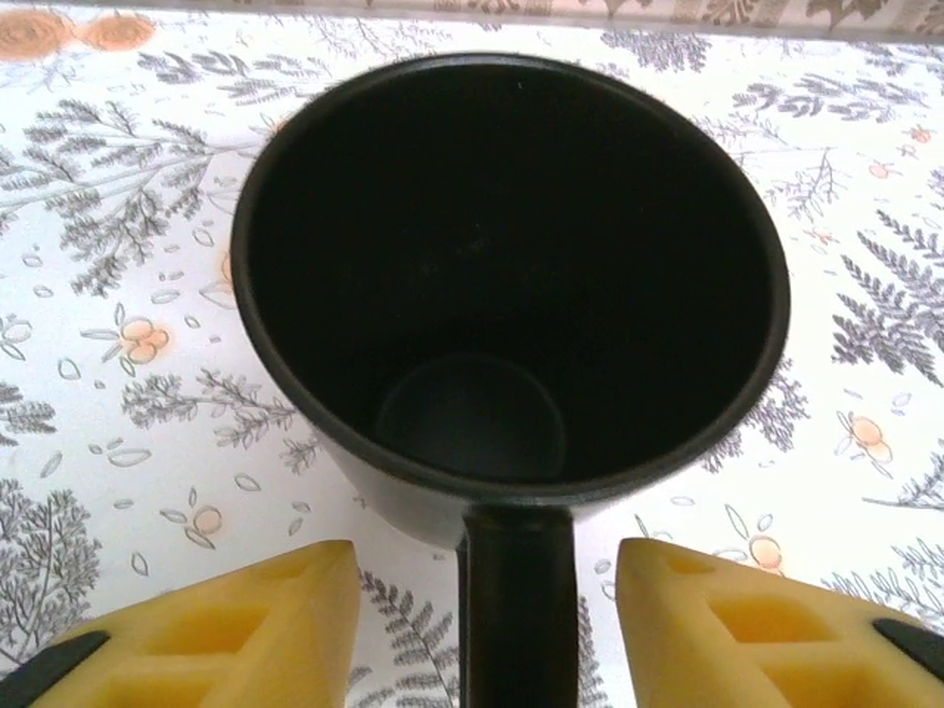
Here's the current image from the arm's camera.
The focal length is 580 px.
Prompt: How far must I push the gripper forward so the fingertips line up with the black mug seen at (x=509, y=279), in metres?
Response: 0.074 m along the approach axis.

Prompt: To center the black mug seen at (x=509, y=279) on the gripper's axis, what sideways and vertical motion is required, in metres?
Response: Move the gripper 0.006 m right and 0.024 m up.

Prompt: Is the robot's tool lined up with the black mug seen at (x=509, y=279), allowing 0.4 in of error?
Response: Nope

